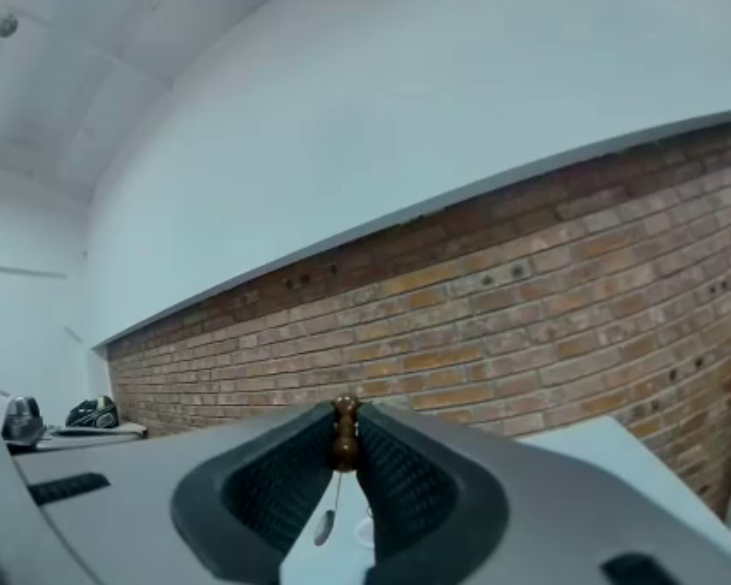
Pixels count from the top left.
camera to the spot at pixel column 208, row 351 distance pls
In m, please. approx. 1.081 m
Depth to the spot at pixel column 350, row 226, please. In m, please. approx. 0.678 m
How far back from the lens is the spot at pixel column 355, row 190 (m)? approx. 0.676 m
